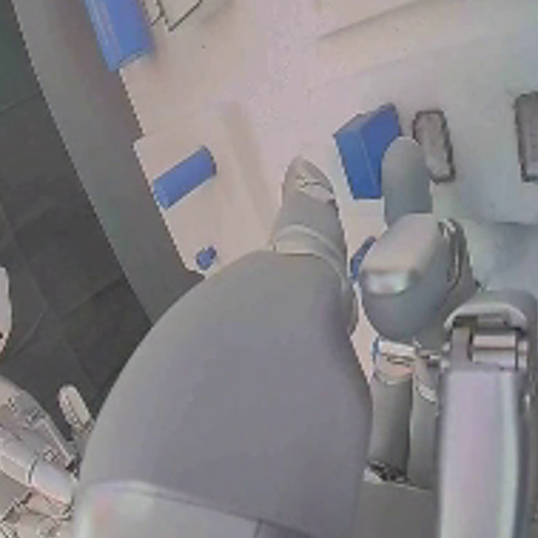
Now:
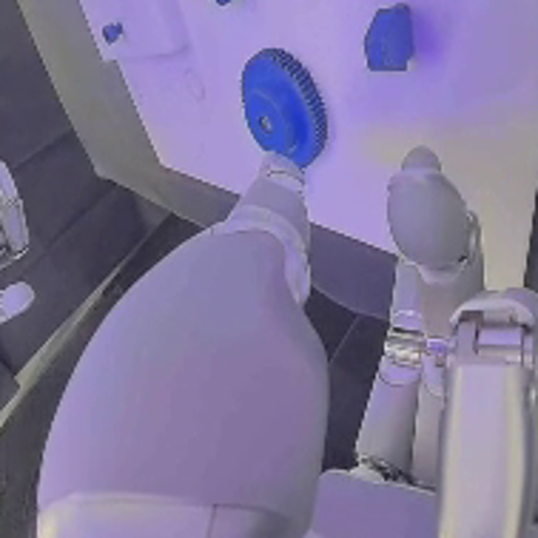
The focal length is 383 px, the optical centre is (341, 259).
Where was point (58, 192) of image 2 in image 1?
[114, 343]
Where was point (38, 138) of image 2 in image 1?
[94, 291]
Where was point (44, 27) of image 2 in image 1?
[108, 206]
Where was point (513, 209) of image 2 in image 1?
out of view
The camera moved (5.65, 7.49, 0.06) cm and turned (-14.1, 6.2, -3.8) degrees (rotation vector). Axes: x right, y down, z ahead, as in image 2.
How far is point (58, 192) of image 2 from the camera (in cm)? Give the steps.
Match in image 1: (114, 343)
Lens distortion: too large to triangulate
Depth by eye ≈ 102.9 cm
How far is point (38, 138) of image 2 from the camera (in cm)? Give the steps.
Match in image 1: (94, 291)
Lens distortion: too large to triangulate
Depth by eye ≈ 91.0 cm
